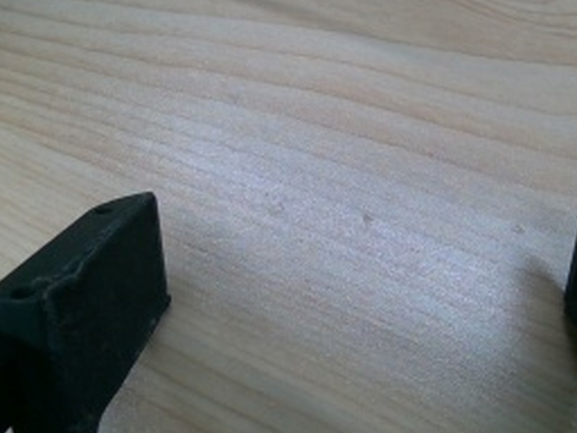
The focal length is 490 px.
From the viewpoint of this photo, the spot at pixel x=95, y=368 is 7 cm away.
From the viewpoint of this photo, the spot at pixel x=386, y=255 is 10 cm away.
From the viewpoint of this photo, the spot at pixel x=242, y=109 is 12 cm away.
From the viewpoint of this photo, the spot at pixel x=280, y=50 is 13 cm away.
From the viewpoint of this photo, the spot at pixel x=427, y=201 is 11 cm away.
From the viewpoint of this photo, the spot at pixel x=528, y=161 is 11 cm away.
